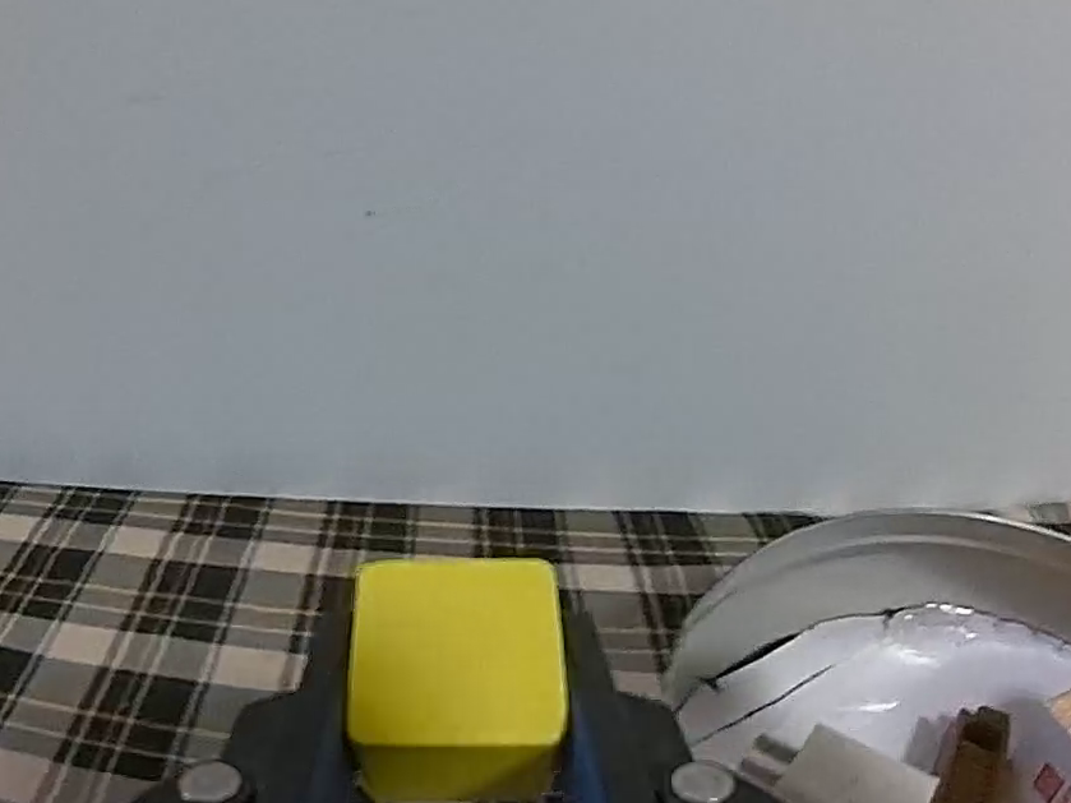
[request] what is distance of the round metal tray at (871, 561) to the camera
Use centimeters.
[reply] 26.9 cm
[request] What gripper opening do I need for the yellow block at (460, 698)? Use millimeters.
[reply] 30 mm
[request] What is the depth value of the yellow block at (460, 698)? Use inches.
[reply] 4.0 in
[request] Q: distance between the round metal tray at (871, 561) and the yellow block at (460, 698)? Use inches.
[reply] 9.1 in
